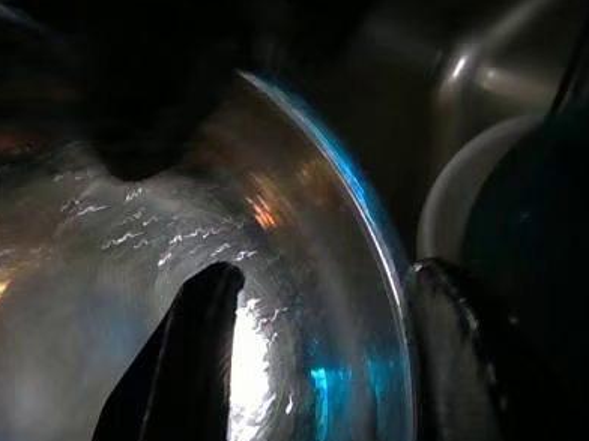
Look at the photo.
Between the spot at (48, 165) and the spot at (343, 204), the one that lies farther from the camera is the spot at (48, 165).
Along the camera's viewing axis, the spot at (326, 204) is 14 cm out.
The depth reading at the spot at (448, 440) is 9 cm.
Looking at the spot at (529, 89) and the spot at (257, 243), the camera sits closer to the spot at (257, 243).
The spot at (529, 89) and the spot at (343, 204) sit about 47 cm from each other.
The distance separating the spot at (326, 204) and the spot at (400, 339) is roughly 4 cm.
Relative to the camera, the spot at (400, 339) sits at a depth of 11 cm.
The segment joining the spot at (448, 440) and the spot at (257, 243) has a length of 8 cm.
